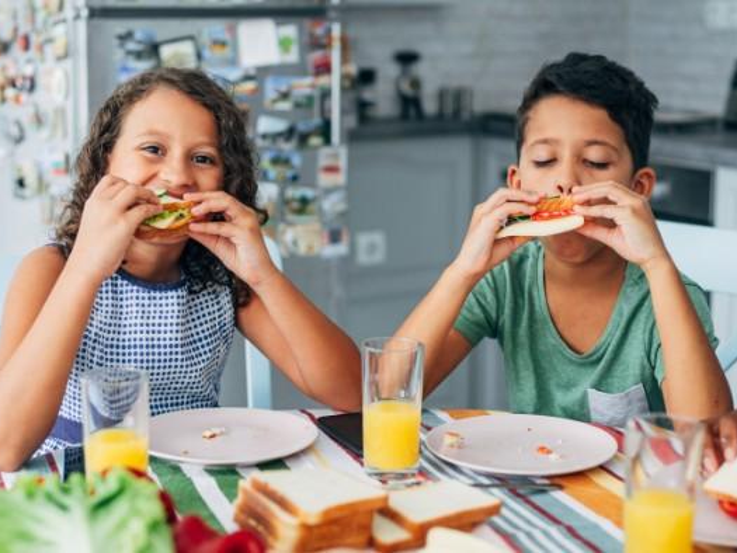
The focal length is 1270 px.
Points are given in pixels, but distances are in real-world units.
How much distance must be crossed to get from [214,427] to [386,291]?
7.26 feet

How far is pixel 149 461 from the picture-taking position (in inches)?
55.3

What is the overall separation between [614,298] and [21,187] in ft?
5.68

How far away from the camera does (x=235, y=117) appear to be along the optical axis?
6.22 feet

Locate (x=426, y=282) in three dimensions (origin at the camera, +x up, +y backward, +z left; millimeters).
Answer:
(-19, -3808, -172)

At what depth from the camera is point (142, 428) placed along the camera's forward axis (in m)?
1.26

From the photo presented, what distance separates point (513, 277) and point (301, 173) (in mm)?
1139

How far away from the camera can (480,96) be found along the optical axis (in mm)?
4070

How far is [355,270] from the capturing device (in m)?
3.69

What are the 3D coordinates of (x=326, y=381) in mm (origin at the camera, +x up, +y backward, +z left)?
(-146, -1771, 59)

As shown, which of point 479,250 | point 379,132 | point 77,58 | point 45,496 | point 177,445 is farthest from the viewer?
point 379,132

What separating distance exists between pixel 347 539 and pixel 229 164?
0.85m

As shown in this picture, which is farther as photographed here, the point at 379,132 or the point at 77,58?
the point at 379,132

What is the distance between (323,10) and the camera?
2.93m

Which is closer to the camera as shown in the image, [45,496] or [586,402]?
[45,496]

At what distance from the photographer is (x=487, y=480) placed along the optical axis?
1372 mm

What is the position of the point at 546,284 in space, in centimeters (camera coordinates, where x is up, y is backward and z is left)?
(-1, -191, -27)

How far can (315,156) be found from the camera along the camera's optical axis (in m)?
2.99

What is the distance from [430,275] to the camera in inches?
150

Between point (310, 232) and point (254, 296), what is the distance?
1.12 meters

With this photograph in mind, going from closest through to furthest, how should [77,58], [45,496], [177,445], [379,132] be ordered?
[45,496], [177,445], [77,58], [379,132]

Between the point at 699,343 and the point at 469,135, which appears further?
the point at 469,135

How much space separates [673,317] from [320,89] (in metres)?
1.50
